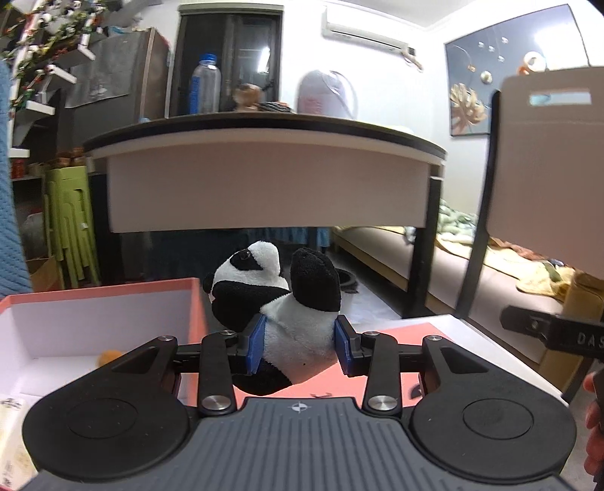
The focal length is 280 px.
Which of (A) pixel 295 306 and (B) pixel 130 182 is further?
(B) pixel 130 182

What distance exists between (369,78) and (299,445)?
9.006 ft

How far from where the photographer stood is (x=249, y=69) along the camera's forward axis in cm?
207.2

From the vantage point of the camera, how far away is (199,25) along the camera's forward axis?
177.7 centimetres

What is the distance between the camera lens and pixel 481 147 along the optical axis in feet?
6.07

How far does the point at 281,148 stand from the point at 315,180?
0.282 ft

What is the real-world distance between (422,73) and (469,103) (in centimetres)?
66.8

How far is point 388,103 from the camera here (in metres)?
2.26

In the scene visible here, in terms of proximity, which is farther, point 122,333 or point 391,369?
point 122,333

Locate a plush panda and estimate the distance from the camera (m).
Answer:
(290, 317), 0.136 m

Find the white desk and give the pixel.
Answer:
(464,328)

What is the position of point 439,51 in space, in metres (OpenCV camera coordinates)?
(1.389, -2.007, 2.018)

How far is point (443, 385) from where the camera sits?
0.06 metres

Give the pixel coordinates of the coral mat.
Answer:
(418, 335)

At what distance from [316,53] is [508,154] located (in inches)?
89.04

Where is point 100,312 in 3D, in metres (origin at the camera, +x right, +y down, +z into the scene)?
(-0.270, 0.079, 0.308)

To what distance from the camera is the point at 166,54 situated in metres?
1.58

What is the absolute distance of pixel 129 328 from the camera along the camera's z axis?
1.073 feet

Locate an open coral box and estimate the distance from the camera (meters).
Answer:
[113, 325], 0.318 meters

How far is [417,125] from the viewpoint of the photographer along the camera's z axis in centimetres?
235.3

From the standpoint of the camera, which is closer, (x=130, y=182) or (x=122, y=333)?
(x=122, y=333)
